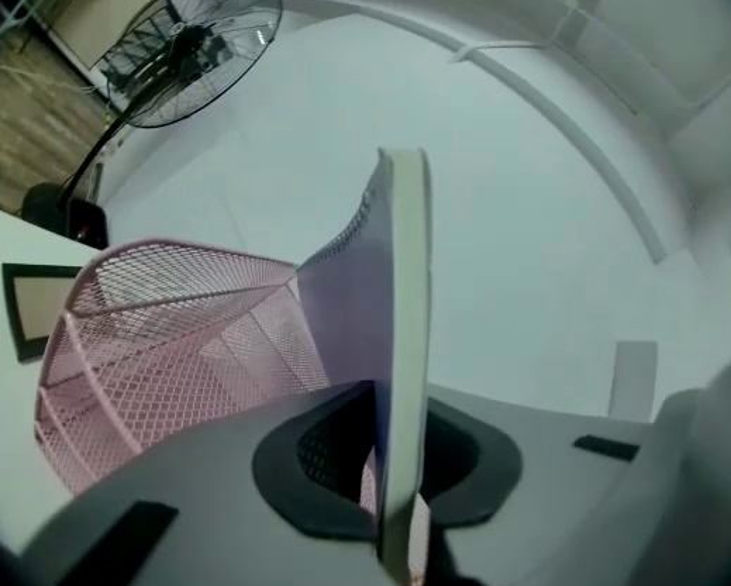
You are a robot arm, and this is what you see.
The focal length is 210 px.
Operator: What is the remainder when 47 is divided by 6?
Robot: 5
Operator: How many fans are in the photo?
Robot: One
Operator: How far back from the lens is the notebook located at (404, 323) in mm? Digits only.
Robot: 63
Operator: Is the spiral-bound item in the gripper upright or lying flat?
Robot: Upright
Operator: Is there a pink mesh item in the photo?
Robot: Yes
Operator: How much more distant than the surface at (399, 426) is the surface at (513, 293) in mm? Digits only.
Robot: 377
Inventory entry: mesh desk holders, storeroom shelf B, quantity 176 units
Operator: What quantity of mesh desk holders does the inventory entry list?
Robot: The entry lists 176 units.
